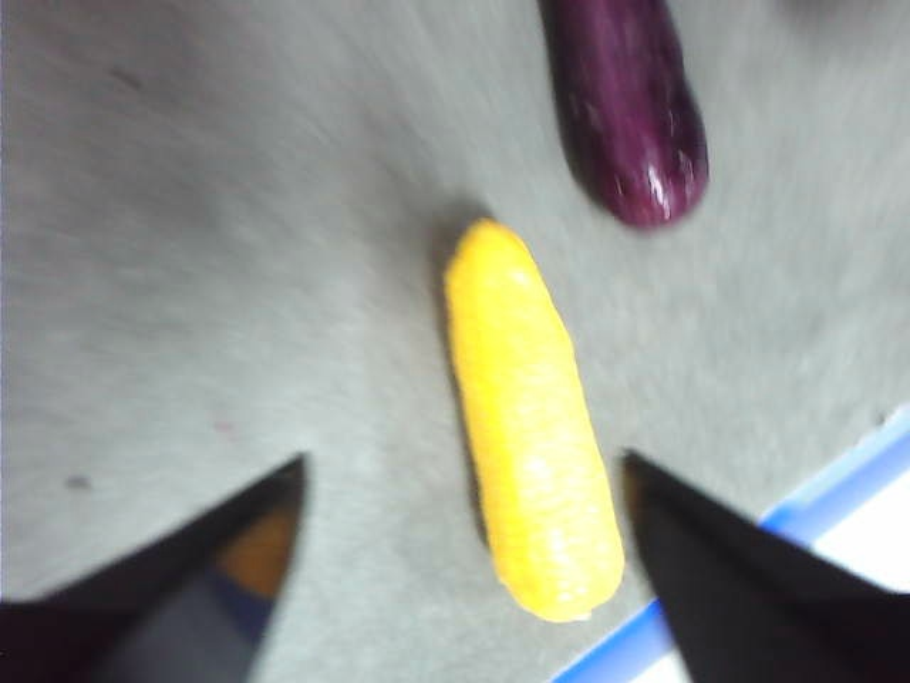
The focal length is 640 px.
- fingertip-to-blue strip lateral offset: 176 millimetres right.
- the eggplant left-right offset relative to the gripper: 54 millimetres right.
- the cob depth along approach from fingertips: 69 millimetres.
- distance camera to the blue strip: 294 millimetres.
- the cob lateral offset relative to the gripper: 20 millimetres right.
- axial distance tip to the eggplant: 120 millimetres.
